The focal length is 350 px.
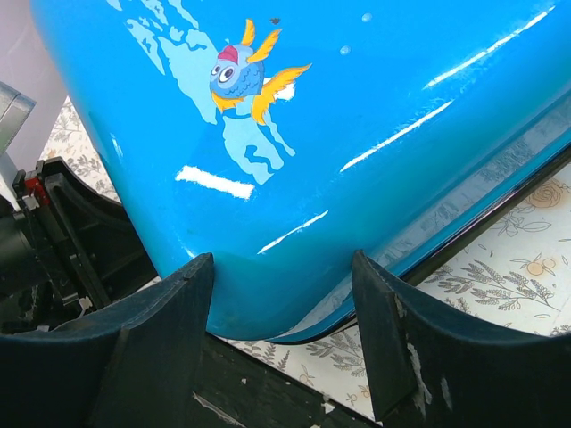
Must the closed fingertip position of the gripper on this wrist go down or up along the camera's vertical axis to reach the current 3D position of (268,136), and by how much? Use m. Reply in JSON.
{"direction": "up", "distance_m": 0.055}

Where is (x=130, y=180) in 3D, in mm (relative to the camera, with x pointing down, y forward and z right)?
(-20, 184, -82)

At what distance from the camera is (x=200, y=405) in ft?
1.26

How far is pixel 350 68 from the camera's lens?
0.493ft

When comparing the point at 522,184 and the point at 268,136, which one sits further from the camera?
the point at 522,184

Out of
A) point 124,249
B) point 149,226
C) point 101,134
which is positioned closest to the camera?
point 149,226

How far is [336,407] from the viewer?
0.33m

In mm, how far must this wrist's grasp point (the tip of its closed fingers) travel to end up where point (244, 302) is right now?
25

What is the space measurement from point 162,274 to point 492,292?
0.27 m

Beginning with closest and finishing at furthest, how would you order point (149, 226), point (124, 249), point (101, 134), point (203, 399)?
point (149, 226) → point (101, 134) → point (124, 249) → point (203, 399)

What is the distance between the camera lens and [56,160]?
267mm

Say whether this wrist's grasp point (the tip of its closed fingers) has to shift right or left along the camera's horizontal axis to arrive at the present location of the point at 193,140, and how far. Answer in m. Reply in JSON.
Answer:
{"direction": "left", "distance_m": 0.044}

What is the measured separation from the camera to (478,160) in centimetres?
14.6

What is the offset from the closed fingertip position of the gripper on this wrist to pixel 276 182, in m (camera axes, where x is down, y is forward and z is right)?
(-0.034, 0.001, -0.003)

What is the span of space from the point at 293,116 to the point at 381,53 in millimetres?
45

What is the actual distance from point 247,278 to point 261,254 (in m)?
0.01

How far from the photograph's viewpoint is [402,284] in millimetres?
106

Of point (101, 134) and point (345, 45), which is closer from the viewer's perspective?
point (345, 45)

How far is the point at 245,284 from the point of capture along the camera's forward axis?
151 millimetres

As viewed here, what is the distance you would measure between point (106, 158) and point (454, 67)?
0.18 metres

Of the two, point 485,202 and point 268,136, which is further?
point 485,202

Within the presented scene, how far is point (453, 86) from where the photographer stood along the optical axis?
0.14 m

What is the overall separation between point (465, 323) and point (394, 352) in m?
0.02

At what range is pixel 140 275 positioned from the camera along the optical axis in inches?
10.77

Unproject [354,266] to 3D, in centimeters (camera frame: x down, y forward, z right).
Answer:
(2.0, 14.2, 2.8)

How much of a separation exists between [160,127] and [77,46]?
10.6cm

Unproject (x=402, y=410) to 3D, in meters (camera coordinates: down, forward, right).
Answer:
(0.047, 0.085, 0.029)
